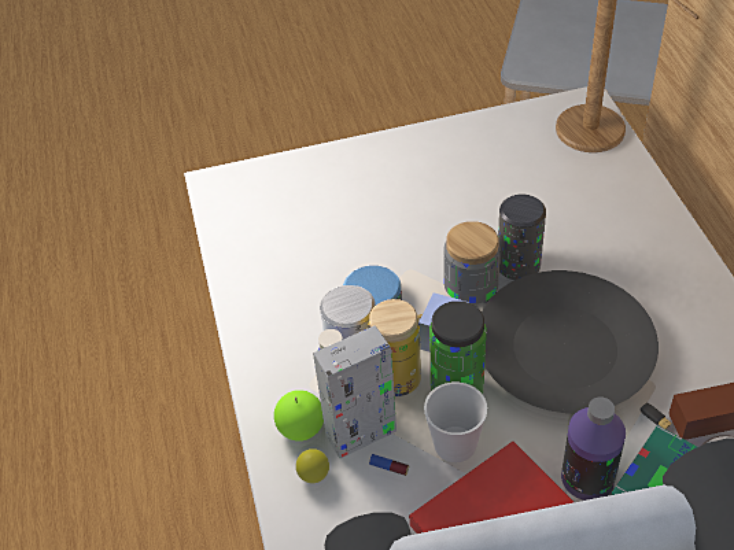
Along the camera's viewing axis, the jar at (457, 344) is 1.3 m out.
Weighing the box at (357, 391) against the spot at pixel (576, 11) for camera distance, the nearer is the box at (357, 391).
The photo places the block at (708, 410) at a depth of 1.3 m.
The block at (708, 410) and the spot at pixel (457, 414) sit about 0.3 m from each other.
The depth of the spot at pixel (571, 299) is 1.5 m.
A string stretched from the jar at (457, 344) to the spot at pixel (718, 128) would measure 0.7 m.
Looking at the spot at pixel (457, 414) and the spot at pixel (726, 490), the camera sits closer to the spot at pixel (726, 490).
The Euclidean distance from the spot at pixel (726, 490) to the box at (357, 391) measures 0.6 m.
